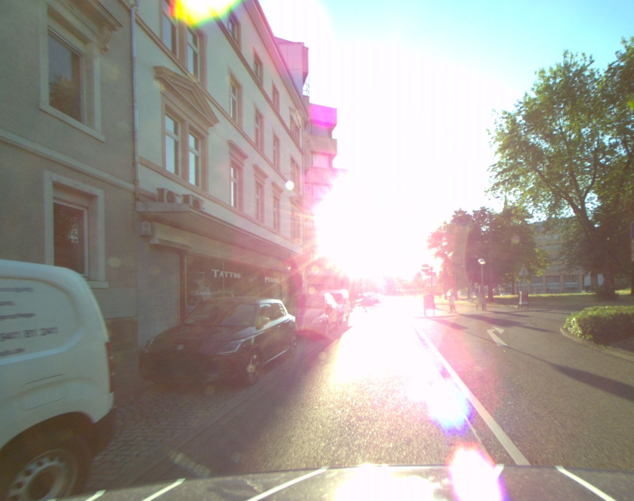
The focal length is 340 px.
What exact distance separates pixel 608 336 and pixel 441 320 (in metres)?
9.48

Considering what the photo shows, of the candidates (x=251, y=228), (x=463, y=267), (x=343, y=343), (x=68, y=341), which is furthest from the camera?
(x=463, y=267)

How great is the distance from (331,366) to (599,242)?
98.3 ft

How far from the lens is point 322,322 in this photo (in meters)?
11.5

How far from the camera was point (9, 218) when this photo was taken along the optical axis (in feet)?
24.6

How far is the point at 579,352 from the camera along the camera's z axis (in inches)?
276

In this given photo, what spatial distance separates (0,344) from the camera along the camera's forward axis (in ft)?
8.01

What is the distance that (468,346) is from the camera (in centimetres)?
894

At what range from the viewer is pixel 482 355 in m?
7.51

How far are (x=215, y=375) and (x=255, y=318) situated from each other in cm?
240

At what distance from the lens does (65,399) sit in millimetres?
2676

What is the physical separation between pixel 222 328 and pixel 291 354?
2.31m

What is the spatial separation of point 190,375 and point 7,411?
3.16 m

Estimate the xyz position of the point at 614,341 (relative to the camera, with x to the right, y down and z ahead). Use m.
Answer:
(8.24, 2.45, 7.78)

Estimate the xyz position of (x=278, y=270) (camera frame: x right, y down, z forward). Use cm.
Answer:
(-200, 126, 2102)

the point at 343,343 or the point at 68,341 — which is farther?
the point at 343,343

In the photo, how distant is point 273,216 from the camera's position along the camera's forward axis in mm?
21161

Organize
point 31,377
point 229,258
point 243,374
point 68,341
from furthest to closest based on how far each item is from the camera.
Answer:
point 229,258
point 243,374
point 68,341
point 31,377

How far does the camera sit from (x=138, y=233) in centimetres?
1043

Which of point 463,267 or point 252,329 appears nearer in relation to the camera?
point 252,329

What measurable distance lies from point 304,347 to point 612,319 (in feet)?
30.3

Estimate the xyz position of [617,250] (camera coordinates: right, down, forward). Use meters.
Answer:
(25.58, -0.24, 24.71)

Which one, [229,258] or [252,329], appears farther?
[229,258]
